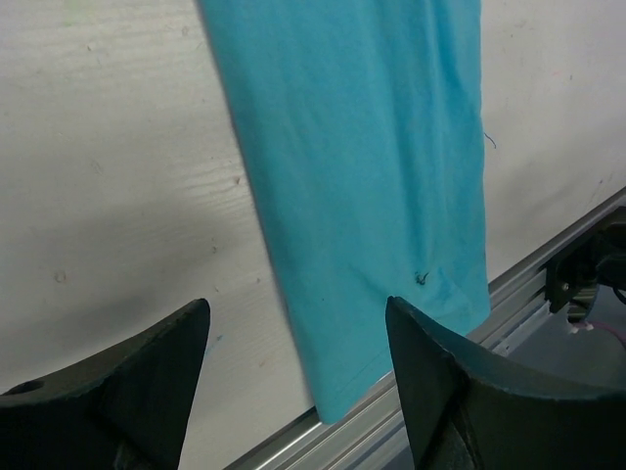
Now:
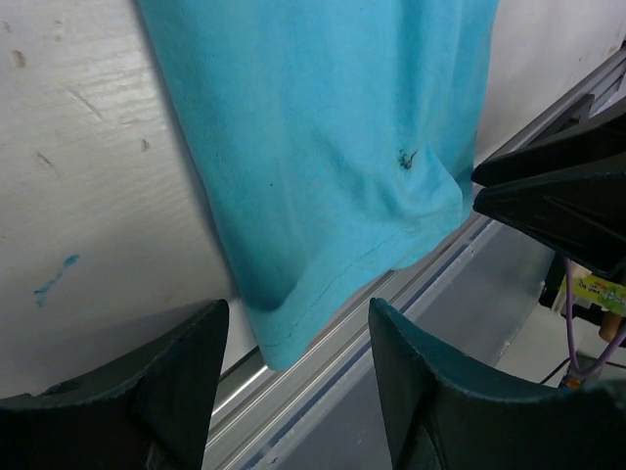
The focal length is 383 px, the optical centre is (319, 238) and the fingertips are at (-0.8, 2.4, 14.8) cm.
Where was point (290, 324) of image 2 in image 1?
[335, 390]
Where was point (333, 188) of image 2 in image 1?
[366, 300]
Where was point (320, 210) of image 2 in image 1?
[357, 314]
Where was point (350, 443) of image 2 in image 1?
out of view
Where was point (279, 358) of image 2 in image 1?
[328, 415]
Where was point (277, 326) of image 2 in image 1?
[326, 390]
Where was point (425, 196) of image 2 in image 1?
[439, 303]
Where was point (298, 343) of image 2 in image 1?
[343, 405]
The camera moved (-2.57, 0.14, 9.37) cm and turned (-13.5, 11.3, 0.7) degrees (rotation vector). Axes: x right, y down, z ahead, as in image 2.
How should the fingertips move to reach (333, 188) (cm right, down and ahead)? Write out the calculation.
In image 1: (366, 300)
Lens distortion: small
Corrected for the turn = (366, 300) rotated by (13.5, -11.3, -0.7) degrees = (290, 209)
Parallax in x = 290 − 333 = -43 px
Pixels from centre = 290 − 319 = -29 px
Depth = (focal length × move right − pixels from centre × move ahead) ÷ parallax = (383 × (-2.57) − (-29) × 9.37) ÷ (-43) = (-984.31 − (-271.73)) ÷ (-43) = -712.58 ÷ (-43) = 16.6 cm
Right of the camera = (x − centre x) × depth ÷ focal length = (333 − 319) × 16.6 ÷ 383 = 0.6 cm
Down from the camera = (y − centre y) × depth ÷ focal length = (188 − 238) × 16.6 ÷ 383 = -2.2 cm
From the fingertips = (right, down, depth) − fingertips = (0.6, -2.2, 16.6) − (-0.8, 2.4, 14.8) = (1.4, -4.6, 1.8) cm
Would the fingertips close on that exact spot? no
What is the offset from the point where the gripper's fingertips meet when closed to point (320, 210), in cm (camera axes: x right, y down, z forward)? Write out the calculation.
In image 1: (357, 314)
Lens distortion: small
Corrected for the turn = (357, 314) rotated by (13.5, -11.3, -0.7) degrees = (281, 222)
Parallax in x = 281 − 320 = -39 px
Pixels from centre = 281 − 319 = -38 px
Depth = (focal length × move right − pixels from centre × move ahead) ÷ parallax = (383 × (-2.57) − (-38) × 9.37) ÷ (-39) = (-984.31 − (-356.06)) ÷ (-39) = -628.25 ÷ (-39) = 16.1 cm
Right of the camera = (x − centre x) × depth ÷ focal length = (320 − 319) × 16.1 ÷ 383 = 0.0 cm
Down from the camera = (y − centre y) × depth ÷ focal length = (210 − 238) × 16.1 ÷ 383 = -1.2 cm
From the fingertips = (right, down, depth) − fingertips = (0.0, -1.2, 16.1) − (-0.8, 2.4, 14.8) = (0.8, -3.6, 1.3) cm
Would the fingertips close on that exact spot? no
